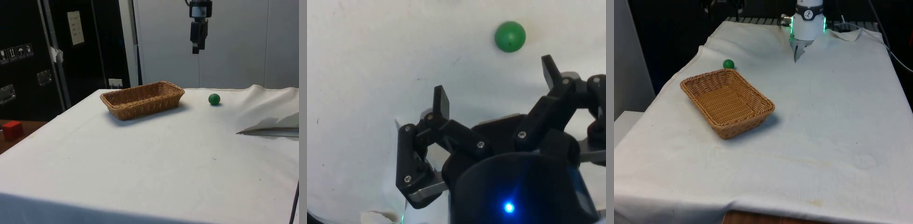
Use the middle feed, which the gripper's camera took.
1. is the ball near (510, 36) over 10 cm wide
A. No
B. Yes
A
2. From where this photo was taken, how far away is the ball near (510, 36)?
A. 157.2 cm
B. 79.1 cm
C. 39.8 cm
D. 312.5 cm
C
